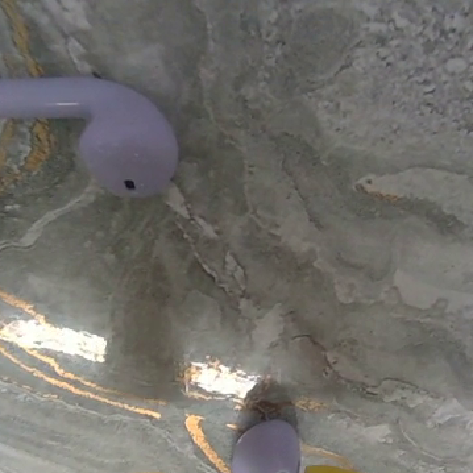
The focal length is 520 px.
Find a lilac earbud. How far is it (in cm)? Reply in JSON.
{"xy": [127, 145], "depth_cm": 7.9}
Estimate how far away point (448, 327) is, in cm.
10.4
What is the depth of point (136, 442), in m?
0.114
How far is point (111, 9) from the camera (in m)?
0.082
